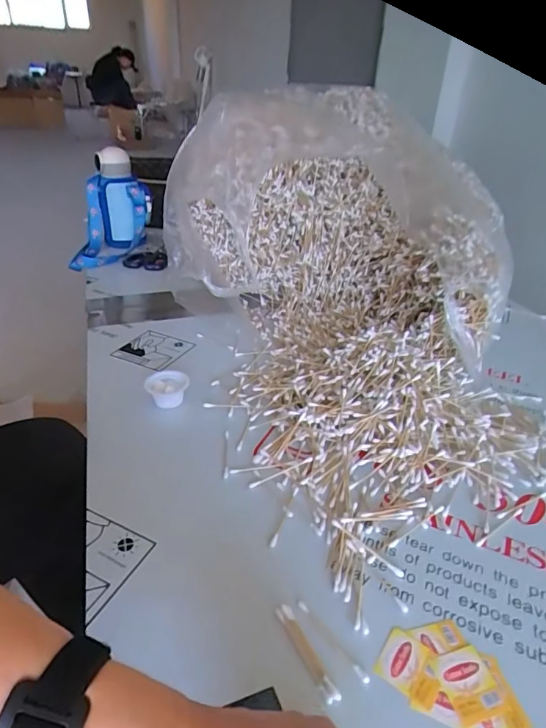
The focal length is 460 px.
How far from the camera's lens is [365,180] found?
2.556ft

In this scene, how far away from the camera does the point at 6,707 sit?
199 millimetres

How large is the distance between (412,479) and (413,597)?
4.91 inches

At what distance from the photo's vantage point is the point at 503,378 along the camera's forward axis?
65.8 cm

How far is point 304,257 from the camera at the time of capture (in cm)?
77.8

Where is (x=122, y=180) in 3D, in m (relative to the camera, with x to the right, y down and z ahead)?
(-0.337, -0.409, 1.019)

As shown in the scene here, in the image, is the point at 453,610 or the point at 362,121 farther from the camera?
the point at 362,121

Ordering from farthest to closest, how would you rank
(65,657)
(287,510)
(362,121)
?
1. (362,121)
2. (287,510)
3. (65,657)

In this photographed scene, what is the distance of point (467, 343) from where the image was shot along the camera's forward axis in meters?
0.578

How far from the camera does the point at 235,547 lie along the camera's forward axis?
1.350 feet

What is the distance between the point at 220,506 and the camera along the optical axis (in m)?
0.451

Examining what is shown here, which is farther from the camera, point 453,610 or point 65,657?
point 453,610

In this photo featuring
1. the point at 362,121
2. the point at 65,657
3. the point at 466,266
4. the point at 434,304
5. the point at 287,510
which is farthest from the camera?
the point at 362,121

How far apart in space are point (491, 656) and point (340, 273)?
0.589 metres

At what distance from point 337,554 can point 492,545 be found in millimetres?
145

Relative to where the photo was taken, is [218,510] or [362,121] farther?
[362,121]

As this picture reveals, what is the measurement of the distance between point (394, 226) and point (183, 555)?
620 millimetres

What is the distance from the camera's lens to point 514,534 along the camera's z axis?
1.418ft

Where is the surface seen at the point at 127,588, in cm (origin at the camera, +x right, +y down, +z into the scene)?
(-12.1, 18.6, 37.7)

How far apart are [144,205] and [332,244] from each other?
0.493 metres

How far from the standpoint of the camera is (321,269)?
82.1 centimetres

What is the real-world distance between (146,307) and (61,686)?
2.311 ft

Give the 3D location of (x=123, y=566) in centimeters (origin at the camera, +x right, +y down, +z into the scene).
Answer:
(-12.8, 17.4, 39.2)
